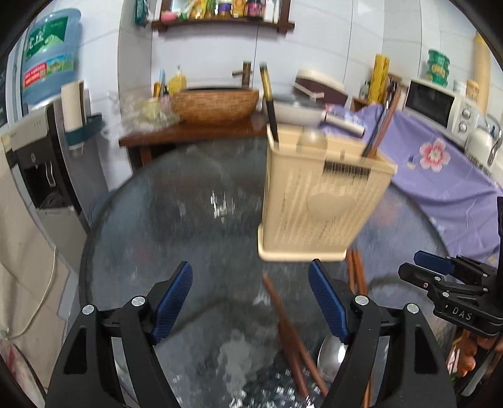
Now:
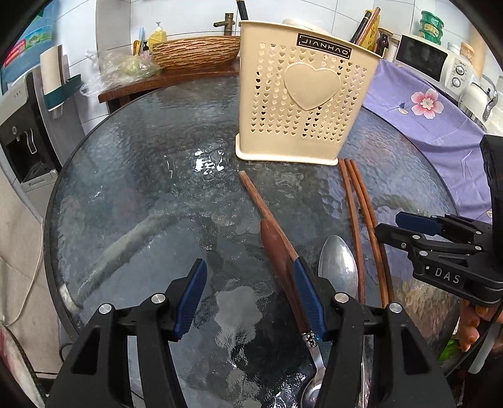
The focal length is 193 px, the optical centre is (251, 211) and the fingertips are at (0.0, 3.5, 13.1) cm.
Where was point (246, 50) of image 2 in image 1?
[275, 179]
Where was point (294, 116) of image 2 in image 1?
[312, 227]
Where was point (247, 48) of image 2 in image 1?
[276, 178]
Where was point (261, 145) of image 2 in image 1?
[281, 248]
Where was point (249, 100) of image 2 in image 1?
[274, 217]
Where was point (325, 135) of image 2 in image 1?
[337, 237]
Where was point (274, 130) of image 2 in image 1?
[293, 238]
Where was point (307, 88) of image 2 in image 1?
[327, 208]
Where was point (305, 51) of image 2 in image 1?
[328, 178]
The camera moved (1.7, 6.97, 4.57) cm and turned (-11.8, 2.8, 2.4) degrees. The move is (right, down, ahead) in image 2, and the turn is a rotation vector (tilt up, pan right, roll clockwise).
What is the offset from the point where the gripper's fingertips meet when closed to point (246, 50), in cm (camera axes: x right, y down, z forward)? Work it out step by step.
Match in image 1: (275, 179)
Lens distortion: too large to triangulate
Estimated depth ~ 12.1 cm
Right of the camera ~ -0.4 cm
Down from the camera ~ -13.7 cm
Offset = (right, down, depth) - fingertips = (-0.4, -13.7, 12.1) - (0.0, 3.5, 13.1) = (-0.4, -17.2, -1.0) cm
Is that point where the fingertips would close? no
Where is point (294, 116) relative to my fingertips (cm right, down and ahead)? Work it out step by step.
Match in image 1: (312, 227)
Lens distortion: too large to triangulate
Estimated depth ~ 17.8 cm
Right of the camera ~ 4.4 cm
Down from the camera ~ -9.7 cm
Offset = (right, down, depth) - fingertips = (4.4, -9.7, 17.8) - (0.0, 3.5, 13.1) = (4.4, -13.2, 4.7) cm
Is that point where the fingertips would close? no
